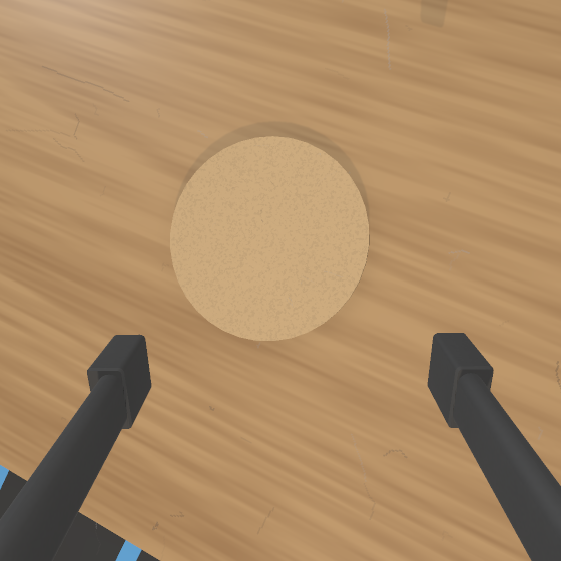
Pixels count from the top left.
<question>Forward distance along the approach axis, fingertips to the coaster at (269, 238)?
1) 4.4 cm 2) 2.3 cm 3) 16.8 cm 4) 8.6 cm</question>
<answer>4) 8.6 cm</answer>
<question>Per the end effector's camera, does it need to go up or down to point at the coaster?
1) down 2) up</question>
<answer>2) up</answer>
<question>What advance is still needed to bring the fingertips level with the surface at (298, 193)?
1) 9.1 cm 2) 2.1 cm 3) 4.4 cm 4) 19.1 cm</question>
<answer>1) 9.1 cm</answer>
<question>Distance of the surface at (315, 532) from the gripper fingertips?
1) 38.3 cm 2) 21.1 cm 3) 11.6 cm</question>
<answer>3) 11.6 cm</answer>
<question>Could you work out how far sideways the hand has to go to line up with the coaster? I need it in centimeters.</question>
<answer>Left 0.8 cm.</answer>
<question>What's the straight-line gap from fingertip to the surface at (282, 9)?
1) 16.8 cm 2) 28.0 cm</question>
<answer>1) 16.8 cm</answer>
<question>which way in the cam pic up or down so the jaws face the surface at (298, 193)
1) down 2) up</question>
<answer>2) up</answer>
